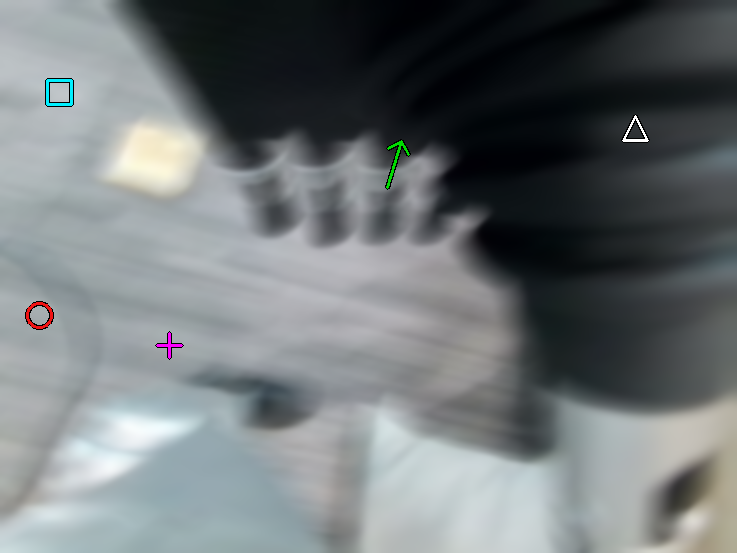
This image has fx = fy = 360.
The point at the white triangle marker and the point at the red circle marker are 65.4 centimeters apart.
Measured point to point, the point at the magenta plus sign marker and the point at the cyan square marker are 42.1 centimeters apart.
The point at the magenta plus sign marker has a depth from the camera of 50.4 centimeters.
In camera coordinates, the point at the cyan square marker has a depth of 53.8 centimeters.
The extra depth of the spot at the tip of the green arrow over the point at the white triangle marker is 7.3 centimeters.
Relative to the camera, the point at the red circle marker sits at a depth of 48.3 centimeters.
